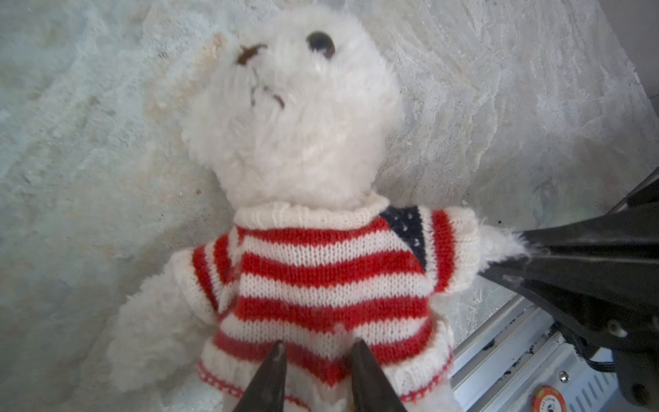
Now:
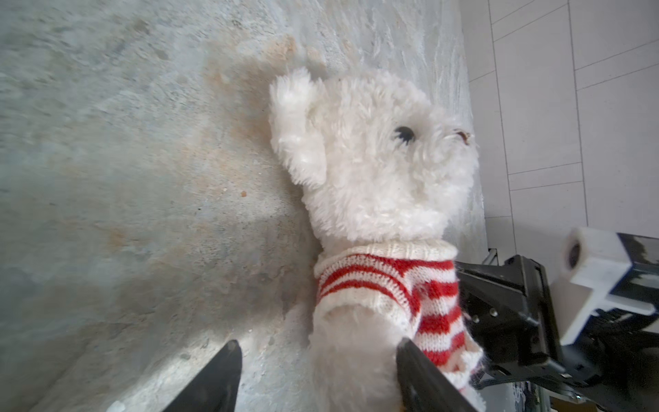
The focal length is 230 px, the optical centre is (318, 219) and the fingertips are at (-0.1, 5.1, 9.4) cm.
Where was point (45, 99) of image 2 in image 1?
[52, 176]
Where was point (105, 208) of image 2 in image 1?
[98, 232]
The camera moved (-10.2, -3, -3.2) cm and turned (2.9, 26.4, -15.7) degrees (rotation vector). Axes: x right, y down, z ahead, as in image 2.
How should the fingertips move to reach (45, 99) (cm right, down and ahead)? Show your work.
Match in image 1: (52, 176)
Lens distortion: small
Without the rotation = (52, 176) rotated by (-2.9, -26.4, 15.7) degrees = (-452, -62)
Parallax in x = -452 - 45 = -497 px
Pixels from centre = -452 - 318 = -770 px
Depth = (focal length × move right - pixels from centre × move ahead) / parallax = (230 × (-10.2) - (-770) × (-3.2)) / (-497) = (-2346 - 2464) / (-497) = -4810 / (-497) = 9.7 cm
Right of the camera ≈ -11.5 cm
Down from the camera ≈ -4.8 cm
Offset = (right, down, depth) - fingertips = (-11.5, -4.8, 9.7) - (-0.1, 5.1, 9.4) = (-11.4, -9.9, 0.3) cm
If I closed now, would that point be between the fingertips? no
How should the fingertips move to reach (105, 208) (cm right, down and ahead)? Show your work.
Match in image 1: (98, 232)
Lens distortion: small
Without the rotation = (98, 232) rotated by (-2.9, -26.4, 15.7) degrees = (-302, 113)
Parallax in x = -302 - 105 = -407 px
Pixels from centre = -302 - 318 = -620 px
Depth = (focal length × move right - pixels from centre × move ahead) / parallax = (230 × (-10.2) - (-620) × (-3.2)) / (-407) = (-2346 - 1984) / (-407) = -4330 / (-407) = 10.6 cm
Right of the camera = (x - centre x) × depth / focal length = (105 - 318) × 10.6 / 230 = -9.8 cm
Down from the camera = (y - centre y) × depth / focal length = (208 - 219) × 10.6 / 230 = -0.5 cm
Offset = (right, down, depth) - fingertips = (-9.8, -0.5, 10.6) - (-0.1, 5.1, 9.4) = (-9.7, -5.6, 1.2) cm
If I closed now, would that point be between the fingertips? no
